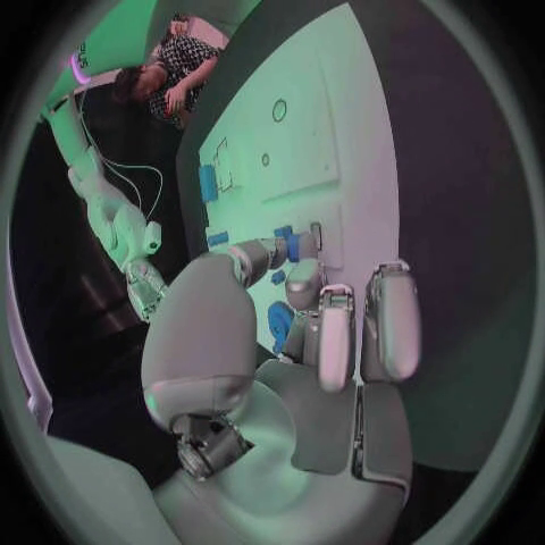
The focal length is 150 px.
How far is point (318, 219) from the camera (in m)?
0.146
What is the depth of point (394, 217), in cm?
9.7
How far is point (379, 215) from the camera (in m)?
0.105
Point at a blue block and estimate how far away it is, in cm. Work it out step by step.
Position in the image: (207, 175)
Opposite edges: (206, 165), (210, 200)
Apparent size = √((210 − 206)² + (200 − 165)²) = 35 px
Physical size ≈ 6.2 cm
Depth = focal length × physical size ÷ apparent size = 150 × 6.2 ÷ 35 = 26.6 cm
